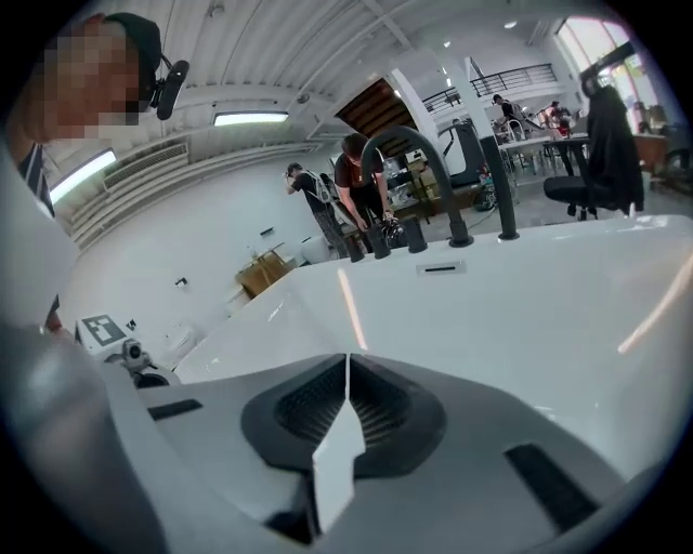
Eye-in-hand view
- What's the depth to the spot at pixel 258,249?
- Around 277 centimeters.
- How long would a straight line from the spot at pixel 258,249 to the spot at pixel 319,212 be?
- Around 155 centimeters.
- Distance from camera: which is greater, the spot at pixel 239,202 or the spot at pixel 206,212?
- The spot at pixel 239,202.
- Give the depth of the spot at pixel 319,212 relative to the camera.
- Around 195 centimeters.
- From this vantage point, how far off is the spot at pixel 208,304?
- Around 218 centimeters.
